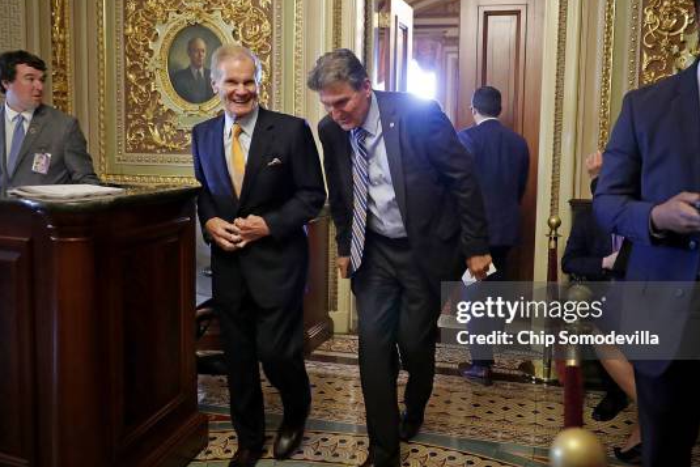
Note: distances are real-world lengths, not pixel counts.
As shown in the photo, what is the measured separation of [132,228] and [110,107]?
11.9 ft

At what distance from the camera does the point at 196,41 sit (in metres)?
5.58

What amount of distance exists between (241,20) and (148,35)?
0.83m

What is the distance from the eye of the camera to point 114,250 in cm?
248

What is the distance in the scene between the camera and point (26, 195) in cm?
238

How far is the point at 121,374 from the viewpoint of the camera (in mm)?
2554

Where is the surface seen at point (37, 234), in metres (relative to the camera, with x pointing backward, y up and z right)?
(-2.35, 0.00, -1.02)

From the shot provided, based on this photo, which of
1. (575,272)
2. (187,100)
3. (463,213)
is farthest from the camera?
(187,100)

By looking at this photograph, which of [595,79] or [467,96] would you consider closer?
[595,79]

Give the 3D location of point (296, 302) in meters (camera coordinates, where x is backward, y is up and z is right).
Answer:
(-2.98, -0.29, -0.22)

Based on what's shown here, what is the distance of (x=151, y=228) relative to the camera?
2.70 m

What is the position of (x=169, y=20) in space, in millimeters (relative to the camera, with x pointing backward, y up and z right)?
(-5610, 1680, -1421)

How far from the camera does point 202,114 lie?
5.64 m

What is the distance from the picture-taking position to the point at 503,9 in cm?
630

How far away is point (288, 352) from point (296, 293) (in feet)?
0.83

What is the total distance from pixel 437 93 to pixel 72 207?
8.40 m

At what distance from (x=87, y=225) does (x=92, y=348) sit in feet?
1.35

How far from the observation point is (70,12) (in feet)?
18.9

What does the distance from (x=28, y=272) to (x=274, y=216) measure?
92cm

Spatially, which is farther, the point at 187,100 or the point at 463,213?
the point at 187,100

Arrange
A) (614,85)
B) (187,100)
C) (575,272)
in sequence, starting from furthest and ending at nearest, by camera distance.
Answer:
(187,100), (614,85), (575,272)

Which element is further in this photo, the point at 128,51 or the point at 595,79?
the point at 128,51

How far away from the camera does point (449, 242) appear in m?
2.91
